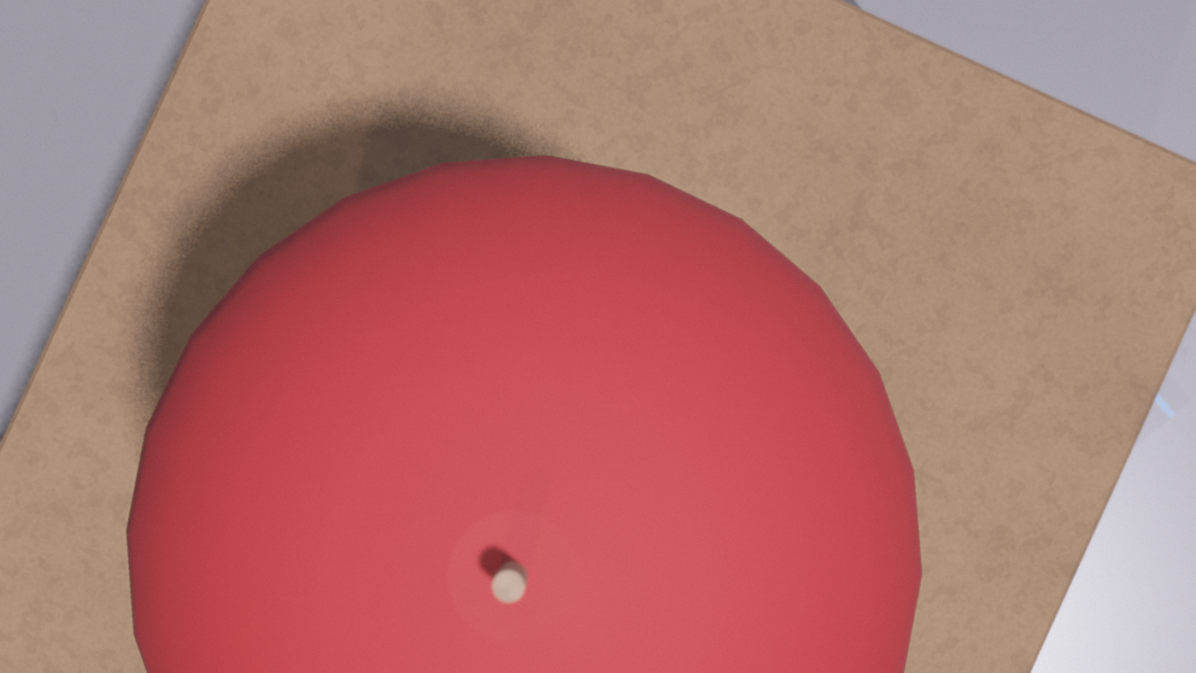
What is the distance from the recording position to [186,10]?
1.598 feet

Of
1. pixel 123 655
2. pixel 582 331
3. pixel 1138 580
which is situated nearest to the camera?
pixel 582 331

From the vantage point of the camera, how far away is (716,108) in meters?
0.386

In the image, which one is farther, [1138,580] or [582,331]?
[1138,580]

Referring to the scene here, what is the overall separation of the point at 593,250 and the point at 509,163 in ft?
0.066

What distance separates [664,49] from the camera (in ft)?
1.266

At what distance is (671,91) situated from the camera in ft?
1.265

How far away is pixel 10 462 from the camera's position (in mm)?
384

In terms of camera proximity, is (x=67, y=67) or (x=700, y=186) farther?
(x=67, y=67)

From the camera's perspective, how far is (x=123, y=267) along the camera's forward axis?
38.5cm

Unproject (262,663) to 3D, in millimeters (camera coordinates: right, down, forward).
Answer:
(-29, 28, 210)

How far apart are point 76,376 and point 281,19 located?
6.4cm

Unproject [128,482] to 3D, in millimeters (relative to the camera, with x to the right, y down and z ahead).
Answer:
(-73, 23, 384)

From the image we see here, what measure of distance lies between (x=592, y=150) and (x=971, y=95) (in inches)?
2.35

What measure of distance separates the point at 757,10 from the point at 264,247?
85 mm

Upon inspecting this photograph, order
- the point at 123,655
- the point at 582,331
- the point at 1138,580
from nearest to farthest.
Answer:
the point at 582,331, the point at 123,655, the point at 1138,580

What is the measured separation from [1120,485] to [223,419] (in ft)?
0.991

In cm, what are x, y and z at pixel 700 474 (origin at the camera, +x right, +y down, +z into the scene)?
(0.9, 1.2, 20.8)

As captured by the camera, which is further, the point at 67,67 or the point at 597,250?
the point at 67,67

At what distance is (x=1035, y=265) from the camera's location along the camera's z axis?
1.263ft

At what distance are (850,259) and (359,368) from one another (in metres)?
0.185

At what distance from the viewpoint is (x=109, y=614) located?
0.384 m

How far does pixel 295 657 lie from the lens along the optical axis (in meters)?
0.209
